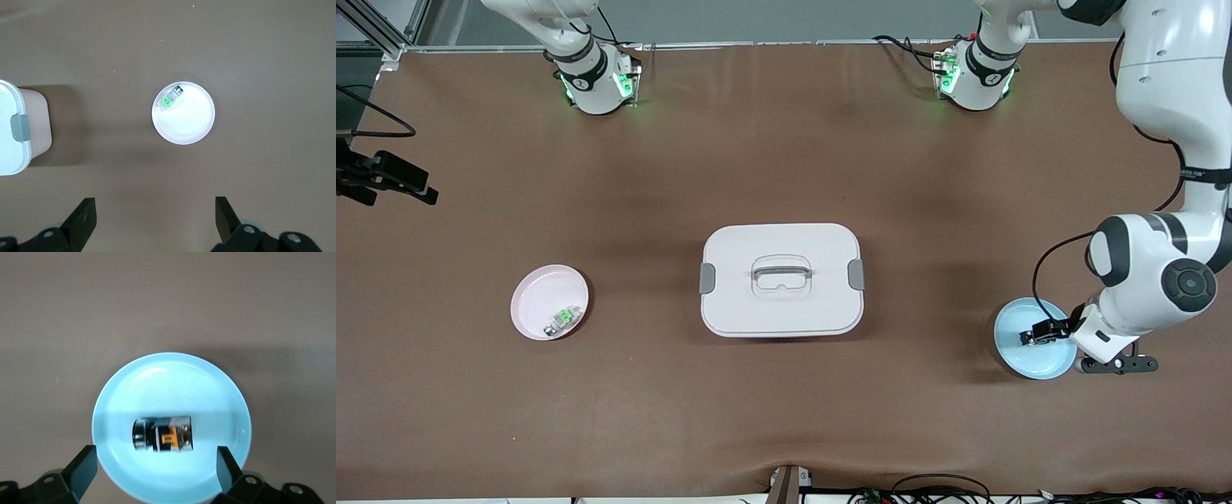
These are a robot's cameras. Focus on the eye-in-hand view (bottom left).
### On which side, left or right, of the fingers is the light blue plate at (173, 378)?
right

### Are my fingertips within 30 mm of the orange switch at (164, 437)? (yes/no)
no

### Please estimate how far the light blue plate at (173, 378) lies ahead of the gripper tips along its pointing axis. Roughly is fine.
about 8 cm

